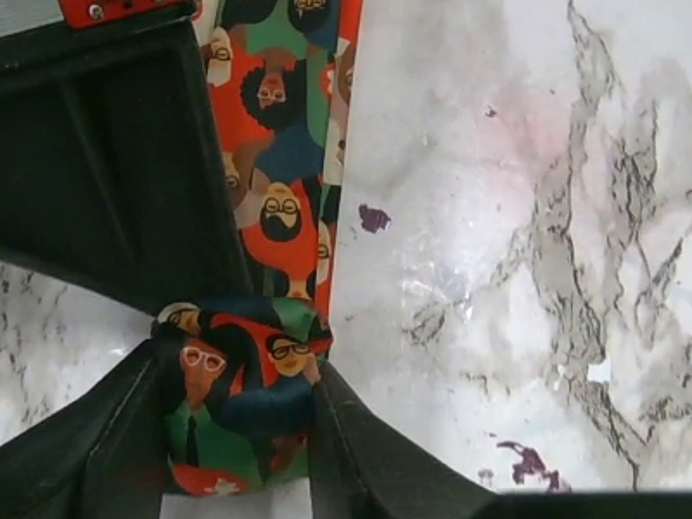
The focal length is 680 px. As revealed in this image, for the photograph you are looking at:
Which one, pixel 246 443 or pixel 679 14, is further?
pixel 679 14

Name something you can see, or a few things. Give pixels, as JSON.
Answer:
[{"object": "tie", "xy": [284, 96]}]

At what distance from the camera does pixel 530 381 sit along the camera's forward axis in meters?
0.192

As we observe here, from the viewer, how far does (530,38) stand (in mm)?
218

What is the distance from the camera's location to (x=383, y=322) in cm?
18.8

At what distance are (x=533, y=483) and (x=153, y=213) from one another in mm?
123

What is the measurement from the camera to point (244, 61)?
0.188 m

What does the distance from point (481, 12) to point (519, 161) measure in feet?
0.161

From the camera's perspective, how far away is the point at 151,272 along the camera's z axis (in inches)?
5.83

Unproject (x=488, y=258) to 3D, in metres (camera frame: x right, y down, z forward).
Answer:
(0.040, 0.000, 0.199)

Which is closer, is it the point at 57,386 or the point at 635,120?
the point at 57,386

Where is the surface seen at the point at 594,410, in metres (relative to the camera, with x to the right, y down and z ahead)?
(0.068, 0.042, 0.194)

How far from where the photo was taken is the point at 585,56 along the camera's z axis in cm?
22.0

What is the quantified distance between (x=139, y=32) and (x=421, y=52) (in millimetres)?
119

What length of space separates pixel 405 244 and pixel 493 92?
5.6 centimetres

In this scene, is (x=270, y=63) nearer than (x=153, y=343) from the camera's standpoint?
No

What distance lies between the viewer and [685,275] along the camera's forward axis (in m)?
0.209

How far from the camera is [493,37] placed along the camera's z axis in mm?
216
